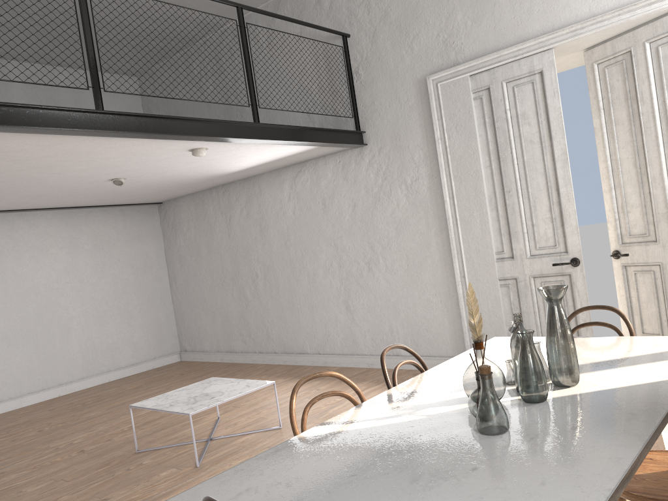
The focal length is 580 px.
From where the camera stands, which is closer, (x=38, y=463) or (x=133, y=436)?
(x=38, y=463)

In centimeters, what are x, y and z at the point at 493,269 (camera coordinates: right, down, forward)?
(151, 13, 546)

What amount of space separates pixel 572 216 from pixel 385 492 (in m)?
4.03

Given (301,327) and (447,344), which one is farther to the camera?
(301,327)

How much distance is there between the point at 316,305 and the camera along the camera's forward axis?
7013 mm

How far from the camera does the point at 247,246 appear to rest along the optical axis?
7711mm

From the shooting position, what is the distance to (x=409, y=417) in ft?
6.99

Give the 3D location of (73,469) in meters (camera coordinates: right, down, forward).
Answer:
(-2.05, 1.68, 4.54)

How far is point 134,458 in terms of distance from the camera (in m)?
4.57

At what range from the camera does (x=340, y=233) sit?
6636 mm

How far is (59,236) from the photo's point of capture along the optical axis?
7.80 metres

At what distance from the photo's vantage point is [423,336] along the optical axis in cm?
606

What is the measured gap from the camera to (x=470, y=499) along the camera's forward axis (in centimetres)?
143

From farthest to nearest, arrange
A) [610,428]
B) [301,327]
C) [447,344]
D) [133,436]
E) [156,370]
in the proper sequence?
[156,370], [301,327], [447,344], [133,436], [610,428]

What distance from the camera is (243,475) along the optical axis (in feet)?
5.92

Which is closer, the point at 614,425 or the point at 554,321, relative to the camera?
the point at 614,425

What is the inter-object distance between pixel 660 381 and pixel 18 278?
7.40 m

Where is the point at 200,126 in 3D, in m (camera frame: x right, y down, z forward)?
(-1.07, -1.03, 4.65)

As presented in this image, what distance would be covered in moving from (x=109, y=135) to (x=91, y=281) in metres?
4.52

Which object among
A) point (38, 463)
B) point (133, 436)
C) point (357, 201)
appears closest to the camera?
point (38, 463)

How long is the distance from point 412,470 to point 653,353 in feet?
4.76

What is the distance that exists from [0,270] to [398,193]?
5051 millimetres

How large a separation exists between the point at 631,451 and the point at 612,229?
3.99 meters
